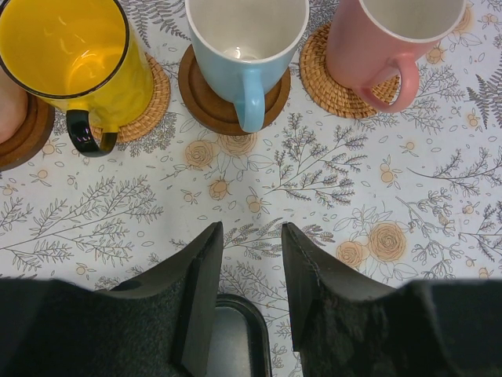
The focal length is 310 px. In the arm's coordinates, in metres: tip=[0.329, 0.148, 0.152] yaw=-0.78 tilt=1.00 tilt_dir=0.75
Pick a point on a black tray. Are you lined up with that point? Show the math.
Black tray: pixel (239, 349)
Where the gripper would land if lowered vertically: (243, 230)
Error right in the picture ≈ -0.003 m
Error up in the picture ≈ -0.108 m
Picture right, in the arm's axes = (cos(yaw), sin(yaw)) = (cos(-0.78), sin(-0.78)) = (0.711, -0.703)
Picture up, in the arm's axes = (-sin(yaw), cos(yaw)) = (0.703, 0.711)
Move = error right · picture right + error up · picture up = -0.003 · (0.711, -0.703) + (-0.108) · (0.703, 0.711) = (-0.078, -0.075) m
Goal = tip + move = (0.329, 0.148) + (-0.078, -0.075) = (0.251, 0.073) m
Distance to move = √((-0.078)² + (-0.075)²) = 0.108 m
Lined up (within 0.02 m)? 0.108 ≥ 0.02, so no
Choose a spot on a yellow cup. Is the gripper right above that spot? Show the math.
Yellow cup: pixel (72, 51)
Where the gripper would land if lowered vertically: (243, 230)
Error right in the picture ≈ -0.153 m
Error up in the picture ≈ 0.156 m
Picture right, in the arm's axes = (cos(yaw), sin(yaw)) = (cos(-0.78), sin(-0.78)) = (0.711, -0.703)
Picture up, in the arm's axes = (-sin(yaw), cos(yaw)) = (0.703, 0.711)
Move = error right · picture right + error up · picture up = -0.153 · (0.711, -0.703) + 0.156 · (0.703, 0.711) = (0.001, 0.218) m
Goal = tip + move = (0.329, 0.148) + (0.001, 0.218) = (0.330, 0.366) m
Distance to move = √(0.001² + 0.218²) = 0.218 m
Lined up (within 0.02 m)? 0.218 ≥ 0.02, so no
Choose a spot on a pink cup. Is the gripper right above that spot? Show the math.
Pink cup: pixel (379, 37)
Where the gripper would land if lowered vertically: (243, 230)
Error right in the picture ≈ 0.091 m
Error up in the picture ≈ 0.135 m
Picture right, in the arm's axes = (cos(yaw), sin(yaw)) = (cos(-0.78), sin(-0.78)) = (0.711, -0.703)
Picture up, in the arm's axes = (-sin(yaw), cos(yaw)) = (0.703, 0.711)
Move = error right · picture right + error up · picture up = 0.091 · (0.711, -0.703) + 0.135 · (0.703, 0.711) = (0.160, 0.032) m
Goal = tip + move = (0.329, 0.148) + (0.160, 0.032) = (0.489, 0.180) m
Distance to move = √(0.160² + 0.032²) = 0.163 m
Lined up (within 0.02 m)? 0.163 ≥ 0.02, so no
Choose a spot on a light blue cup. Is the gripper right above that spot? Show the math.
Light blue cup: pixel (245, 39)
Where the gripper would land if lowered vertically: (243, 230)
Error right in the picture ≈ -0.001 m
Error up in the picture ≈ 0.175 m
Picture right, in the arm's axes = (cos(yaw), sin(yaw)) = (cos(-0.78), sin(-0.78)) = (0.711, -0.703)
Picture up, in the arm's axes = (-sin(yaw), cos(yaw)) = (0.703, 0.711)
Move = error right · picture right + error up · picture up = -0.001 · (0.711, -0.703) + 0.175 · (0.703, 0.711) = (0.122, 0.125) m
Goal = tip + move = (0.329, 0.148) + (0.122, 0.125) = (0.451, 0.273) m
Distance to move = √(0.122² + 0.125²) = 0.175 m
Lined up (within 0.02 m)? 0.175 ≥ 0.02, so no
